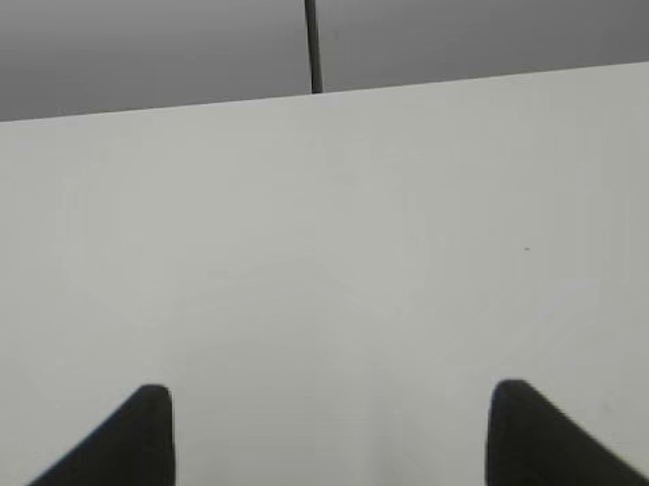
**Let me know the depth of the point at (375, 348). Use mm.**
~297 millimeters

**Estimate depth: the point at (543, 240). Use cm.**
~34.4 centimeters

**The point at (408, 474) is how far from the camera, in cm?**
~25.3 centimeters

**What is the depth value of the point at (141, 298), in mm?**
~324 millimeters

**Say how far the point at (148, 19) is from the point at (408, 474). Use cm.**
~40.4 centimeters

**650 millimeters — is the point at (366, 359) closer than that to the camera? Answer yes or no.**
yes

